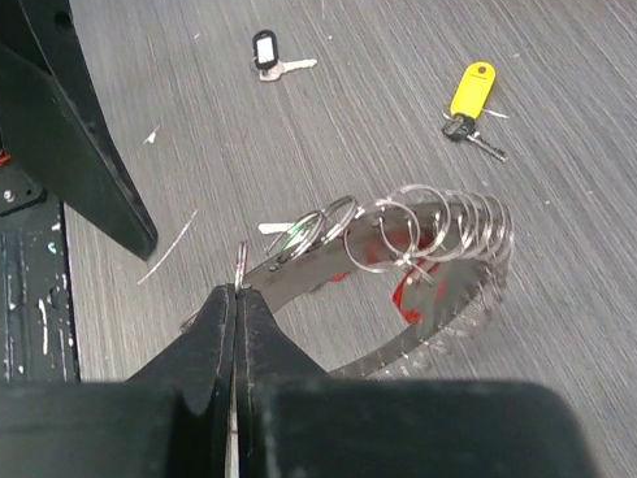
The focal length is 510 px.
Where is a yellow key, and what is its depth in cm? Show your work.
Pixel: (477, 81)
Opposite edges: (463, 115), (485, 62)
Apparent size = √((485 - 463)² + (115 - 62)²) = 57 px
Real size ≈ 4.5 cm
Distance from the camera = focal length · real size / apparent size = 510 · 4.5 / 57 = 40.3 cm
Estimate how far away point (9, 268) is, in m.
0.472
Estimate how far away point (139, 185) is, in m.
0.466
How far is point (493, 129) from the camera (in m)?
0.385
